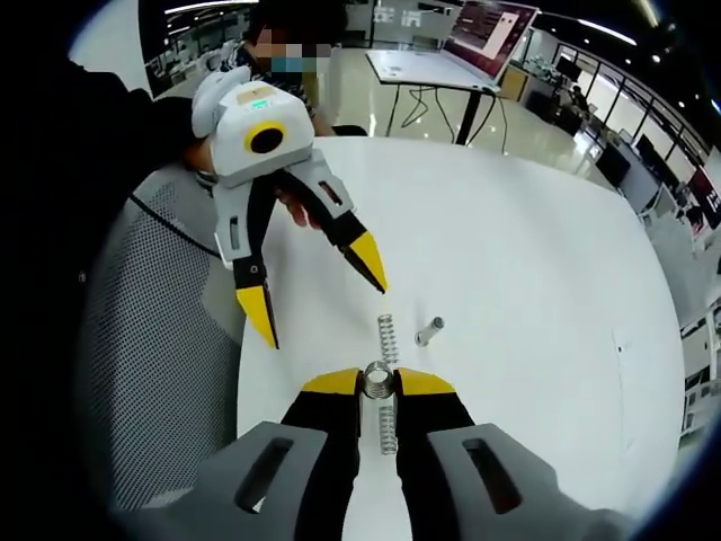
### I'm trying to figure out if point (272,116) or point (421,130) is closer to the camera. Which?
Point (272,116).

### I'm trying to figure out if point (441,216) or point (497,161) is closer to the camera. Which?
Point (441,216).

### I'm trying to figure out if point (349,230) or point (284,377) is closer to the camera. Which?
Point (349,230).

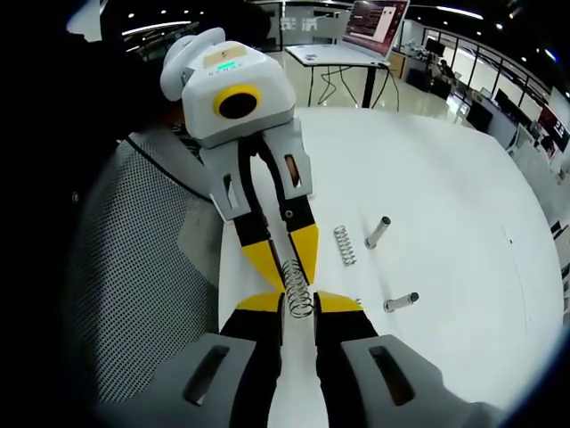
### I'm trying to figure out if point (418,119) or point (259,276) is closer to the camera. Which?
Point (259,276).

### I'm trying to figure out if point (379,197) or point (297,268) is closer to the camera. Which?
Point (297,268).

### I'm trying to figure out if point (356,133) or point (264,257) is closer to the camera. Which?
Point (264,257).

